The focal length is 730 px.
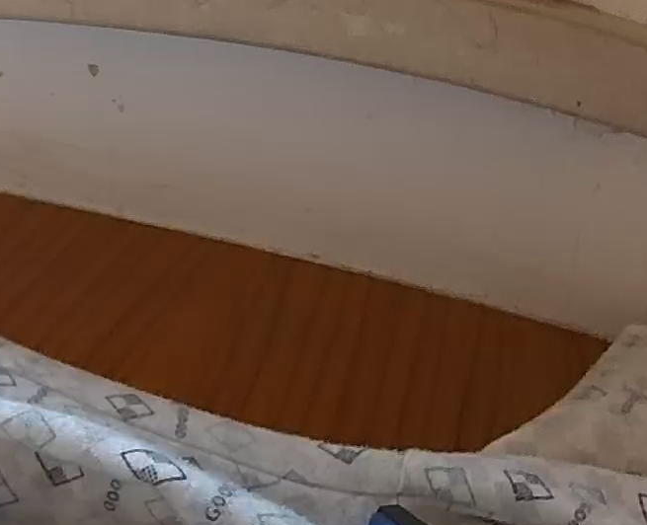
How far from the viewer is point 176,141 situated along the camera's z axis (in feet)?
0.941

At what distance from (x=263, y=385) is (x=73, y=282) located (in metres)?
0.085

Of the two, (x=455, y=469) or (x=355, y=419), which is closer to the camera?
(x=455, y=469)

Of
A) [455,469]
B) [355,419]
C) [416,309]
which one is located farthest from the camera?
[416,309]

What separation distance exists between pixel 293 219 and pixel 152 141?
0.064 metres

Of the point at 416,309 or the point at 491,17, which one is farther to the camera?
the point at 416,309

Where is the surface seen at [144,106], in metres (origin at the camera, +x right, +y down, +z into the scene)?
(-0.068, -0.063, 0.284)

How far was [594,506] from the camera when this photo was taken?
0.158 meters

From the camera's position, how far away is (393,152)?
27.1 centimetres

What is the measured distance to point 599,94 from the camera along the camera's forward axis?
0.739 feet

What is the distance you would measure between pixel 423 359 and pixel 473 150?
0.253ft

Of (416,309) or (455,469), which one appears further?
(416,309)

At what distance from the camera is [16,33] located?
0.924ft

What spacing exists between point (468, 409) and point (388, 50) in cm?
11.6

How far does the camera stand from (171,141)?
0.287 metres

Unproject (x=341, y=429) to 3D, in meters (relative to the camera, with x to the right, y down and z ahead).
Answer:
(0.006, 0.049, 0.216)

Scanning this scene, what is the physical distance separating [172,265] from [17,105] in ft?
0.335

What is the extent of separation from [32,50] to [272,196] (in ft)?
0.385

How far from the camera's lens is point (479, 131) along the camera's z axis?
26.2 cm

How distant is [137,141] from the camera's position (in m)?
0.290

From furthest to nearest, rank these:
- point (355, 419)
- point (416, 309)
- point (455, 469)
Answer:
1. point (416, 309)
2. point (355, 419)
3. point (455, 469)

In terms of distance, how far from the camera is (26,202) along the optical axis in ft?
0.999

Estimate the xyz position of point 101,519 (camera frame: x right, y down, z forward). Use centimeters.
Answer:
(-4.3, 5.1, 13.6)
